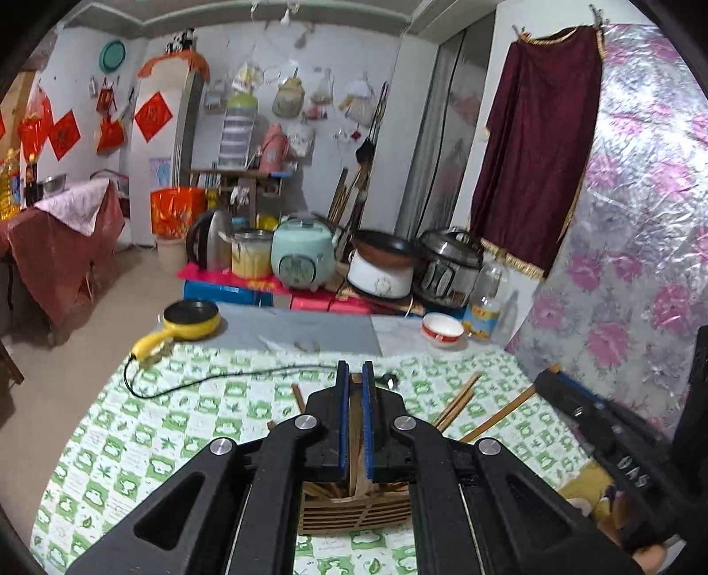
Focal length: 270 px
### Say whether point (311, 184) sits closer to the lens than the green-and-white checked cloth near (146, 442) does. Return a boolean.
False

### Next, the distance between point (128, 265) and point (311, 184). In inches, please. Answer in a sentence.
The distance of point (128, 265) from point (311, 184) is about 68.0 in.

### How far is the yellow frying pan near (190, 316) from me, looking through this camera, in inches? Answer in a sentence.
Along the camera's viewing axis, the yellow frying pan near (190, 316) is 22.4 in out.

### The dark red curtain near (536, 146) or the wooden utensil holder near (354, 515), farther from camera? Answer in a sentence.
Of the dark red curtain near (536, 146) and the wooden utensil holder near (354, 515), the one sitting further away is the dark red curtain.

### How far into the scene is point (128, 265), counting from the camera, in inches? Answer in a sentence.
From where the picture was taken, point (128, 265) is about 64.5 in away.

